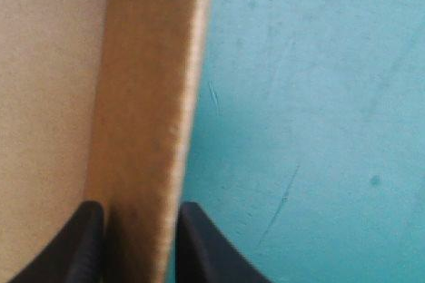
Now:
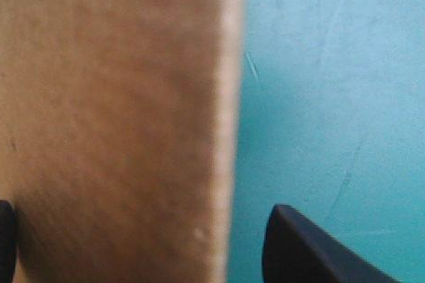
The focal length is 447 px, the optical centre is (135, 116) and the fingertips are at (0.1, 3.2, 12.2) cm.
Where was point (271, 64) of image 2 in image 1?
[229, 93]
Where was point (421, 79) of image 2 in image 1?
[349, 117]
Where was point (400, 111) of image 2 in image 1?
[331, 142]
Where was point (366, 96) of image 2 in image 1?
[303, 127]
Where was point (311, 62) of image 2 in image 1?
[261, 94]
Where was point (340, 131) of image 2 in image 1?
[280, 155]
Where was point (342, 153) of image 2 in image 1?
[281, 174]
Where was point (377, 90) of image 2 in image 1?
[312, 122]
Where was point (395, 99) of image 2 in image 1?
[327, 131]
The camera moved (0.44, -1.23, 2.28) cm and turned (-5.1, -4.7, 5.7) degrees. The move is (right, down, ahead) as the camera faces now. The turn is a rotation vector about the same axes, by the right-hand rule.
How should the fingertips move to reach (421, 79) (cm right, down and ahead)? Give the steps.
Same point in image 1: (349, 117)
Lens distortion: small
Corrected for the turn = (349, 117) rotated by (5.1, 4.7, -5.7) degrees = (394, 52)
Shift in x = 394 - 421 = -27 px
Pixels from centre = 394 - 135 = 259 px
Depth = (focal length · move right - pixels from centre · move ahead) / shift = (447 · 0.44 - 259 · 2.28) / (-27) = (196.68 - 590.52) / (-27) = -393.84 / (-27) = 14.6 cm
Right of the camera = (x - centre x) · depth / focal length = (421 - 135) · 14.6 / 447 = 9.3 cm
Down from the camera = (y - centre y) · depth / focal length = (79 - 116) · 14.6 / 447 = -1.2 cm
From the fingertips = (right, down, depth) - fingertips = (9.3, -1.2, 14.6) - (0.1, 3.2, 12.2) = (9.2, -4.4, 2.4) cm
Between the fingers? no
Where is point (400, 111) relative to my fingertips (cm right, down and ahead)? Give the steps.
Same point in image 1: (331, 142)
Lens distortion: small
Corrected for the turn = (331, 142) rotated by (5.1, 4.7, -5.7) degrees = (376, 80)
Shift in y = 80 - 111 = -31 px
Pixels from centre = 80 - 116 = -36 px
Depth = (focal length · move down - pixels from centre · move ahead) / shift = (447 · (-1.23) - (-36) · 2.28) / (-31) = (-549.81 - (-82.08)) / (-31) = -467.73 / (-31) = 15.1 cm
Right of the camera = (x - centre x) · depth / focal length = (400 - 135) · 15.1 / 447 = 9.0 cm
Down from the camera = (y - centre y) · depth / focal length = (111 - 116) · 15.1 / 447 = -0.2 cm
From the fingertips = (right, down, depth) - fingertips = (9.0, -0.2, 15.1) - (0.1, 3.2, 12.2) = (8.9, -3.4, 2.9) cm
Between the fingers? no
